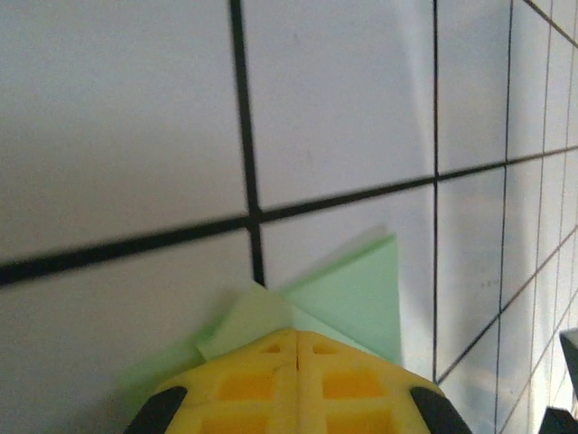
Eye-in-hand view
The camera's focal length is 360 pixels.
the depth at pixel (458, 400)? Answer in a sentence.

Its depth is about 20 centimeters.

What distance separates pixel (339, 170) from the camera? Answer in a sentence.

Pixel (339, 170) sits about 11 centimeters away.

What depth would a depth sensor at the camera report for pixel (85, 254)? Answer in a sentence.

The camera is 6 centimeters from pixel (85, 254).

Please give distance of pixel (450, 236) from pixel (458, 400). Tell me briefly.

Somewhere around 10 centimeters.

